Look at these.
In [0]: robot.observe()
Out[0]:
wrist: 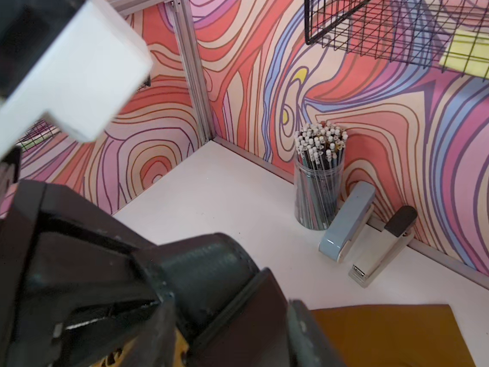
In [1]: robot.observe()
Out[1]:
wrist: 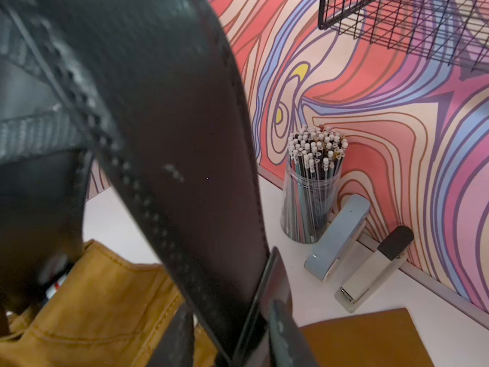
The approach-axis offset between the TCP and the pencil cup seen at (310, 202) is 31.6 cm.
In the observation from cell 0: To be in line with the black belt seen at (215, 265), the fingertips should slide 0.8 cm to the left.
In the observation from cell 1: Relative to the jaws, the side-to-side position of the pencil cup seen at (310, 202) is 11.9 cm to the right.
